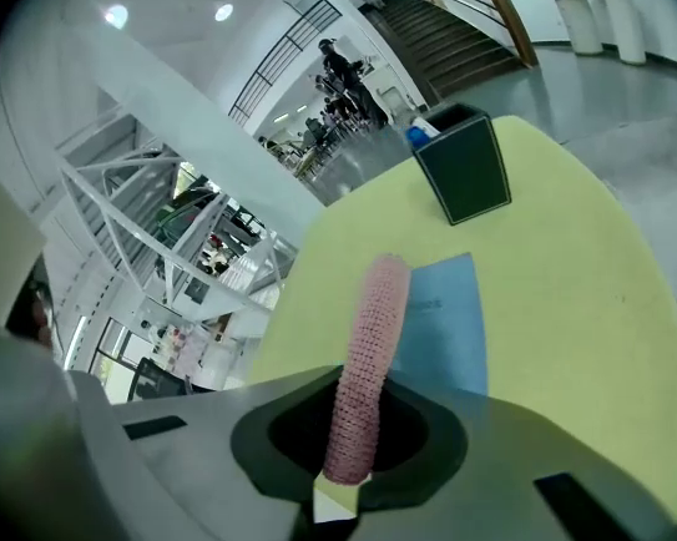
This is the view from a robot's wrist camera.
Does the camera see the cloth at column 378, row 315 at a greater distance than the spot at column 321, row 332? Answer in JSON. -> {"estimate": false}
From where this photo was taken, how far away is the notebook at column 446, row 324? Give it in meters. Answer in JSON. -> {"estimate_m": 0.152}
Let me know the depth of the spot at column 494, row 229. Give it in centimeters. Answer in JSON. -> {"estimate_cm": 17.1}
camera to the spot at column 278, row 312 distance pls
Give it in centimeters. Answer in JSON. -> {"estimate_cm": 42.6}
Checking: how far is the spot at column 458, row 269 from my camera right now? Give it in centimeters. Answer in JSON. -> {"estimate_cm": 17.0}
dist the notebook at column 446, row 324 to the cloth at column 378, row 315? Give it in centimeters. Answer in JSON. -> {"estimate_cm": 10.4}
